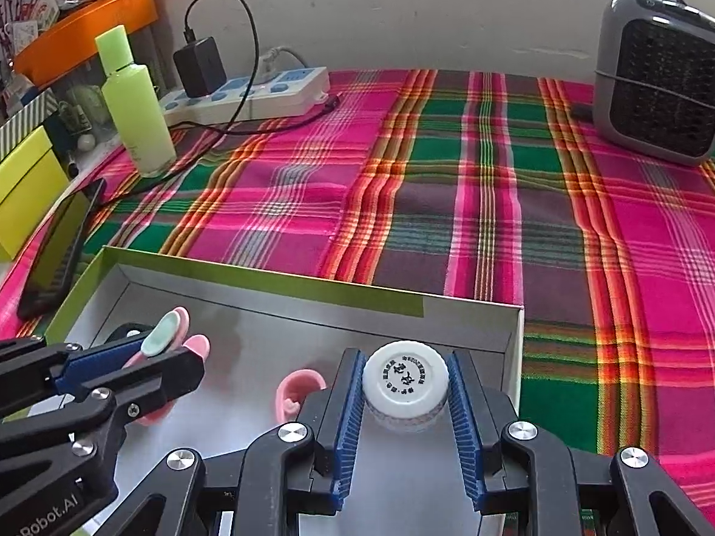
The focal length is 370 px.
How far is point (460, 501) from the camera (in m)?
0.117
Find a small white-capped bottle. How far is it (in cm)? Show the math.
Location: (405, 376)
Opposite edges: (405, 340), (405, 427)
Span in the image = 427 - 340 = 87 px
Physical span ≈ 2.7 cm
Depth = focal length · physical span / span in the image = 370 · 2.7 / 87 = 11.5 cm
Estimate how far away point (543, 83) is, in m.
0.352
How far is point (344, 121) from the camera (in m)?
0.316
